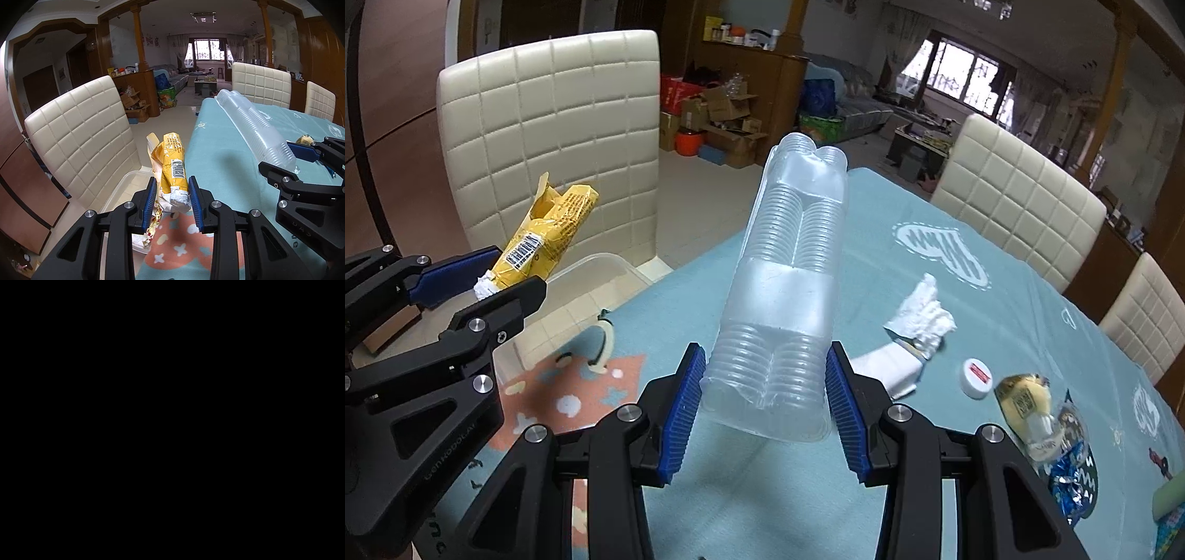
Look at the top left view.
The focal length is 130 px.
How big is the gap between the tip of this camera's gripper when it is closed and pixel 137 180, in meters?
0.398

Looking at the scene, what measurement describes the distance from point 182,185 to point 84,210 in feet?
4.337

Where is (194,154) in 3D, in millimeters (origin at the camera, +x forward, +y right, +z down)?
(296, 48, 20)

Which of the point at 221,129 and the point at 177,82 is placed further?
the point at 177,82

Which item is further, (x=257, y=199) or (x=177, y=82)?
(x=177, y=82)

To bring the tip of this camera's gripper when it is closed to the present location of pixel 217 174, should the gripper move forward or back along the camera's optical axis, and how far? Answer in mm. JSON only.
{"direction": "forward", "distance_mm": 111}

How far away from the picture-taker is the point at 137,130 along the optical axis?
202.7cm

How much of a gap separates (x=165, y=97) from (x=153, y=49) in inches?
100.01

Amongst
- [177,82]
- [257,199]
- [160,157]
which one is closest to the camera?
[160,157]

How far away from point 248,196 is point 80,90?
0.554 metres

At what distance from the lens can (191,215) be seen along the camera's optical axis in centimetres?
18.1

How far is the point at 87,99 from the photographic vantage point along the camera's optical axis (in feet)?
1.232

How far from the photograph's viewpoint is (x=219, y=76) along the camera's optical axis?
16.440 ft

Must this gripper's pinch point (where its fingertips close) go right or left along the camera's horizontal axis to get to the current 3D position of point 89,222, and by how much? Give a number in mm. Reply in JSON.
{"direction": "left", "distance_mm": 46}

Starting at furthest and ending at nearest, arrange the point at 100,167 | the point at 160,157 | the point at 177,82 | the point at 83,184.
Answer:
the point at 177,82
the point at 100,167
the point at 83,184
the point at 160,157

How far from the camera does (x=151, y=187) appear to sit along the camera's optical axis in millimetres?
99

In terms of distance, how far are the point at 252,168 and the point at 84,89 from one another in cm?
55.2

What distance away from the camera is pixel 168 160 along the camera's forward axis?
0.410 feet

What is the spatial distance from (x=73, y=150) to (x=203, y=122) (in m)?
0.432

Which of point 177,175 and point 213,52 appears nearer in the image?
point 177,175

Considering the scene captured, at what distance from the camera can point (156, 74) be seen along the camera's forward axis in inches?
97.69

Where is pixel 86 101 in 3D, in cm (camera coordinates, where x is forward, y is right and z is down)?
(37.1, -29.9, -15.8)

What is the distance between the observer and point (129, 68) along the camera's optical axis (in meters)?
2.116

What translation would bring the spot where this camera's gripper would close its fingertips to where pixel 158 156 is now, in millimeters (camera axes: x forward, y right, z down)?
(7, -14, -25)

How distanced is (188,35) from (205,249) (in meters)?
6.318

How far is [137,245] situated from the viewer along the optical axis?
1.162 feet

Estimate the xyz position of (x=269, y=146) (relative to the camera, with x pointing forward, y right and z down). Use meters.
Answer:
(0.125, 0.113, -0.001)
